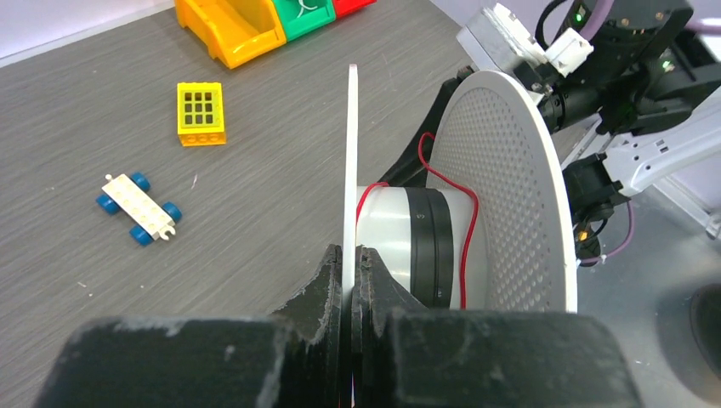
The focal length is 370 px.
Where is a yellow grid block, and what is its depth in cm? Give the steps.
Position in the image: (201, 119)
Endpoints: (200, 83), (202, 146)
Size in pixels = sqrt((202 - 200)**2 + (146 - 83)**2) = 63 px
Physical size ~ 10.0 cm
Depth = focal length * physical size / size in pixels = 370 * 10.0 / 63 = 58.7 cm
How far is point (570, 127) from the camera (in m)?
0.762
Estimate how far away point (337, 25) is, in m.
0.742
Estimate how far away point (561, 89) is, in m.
0.284
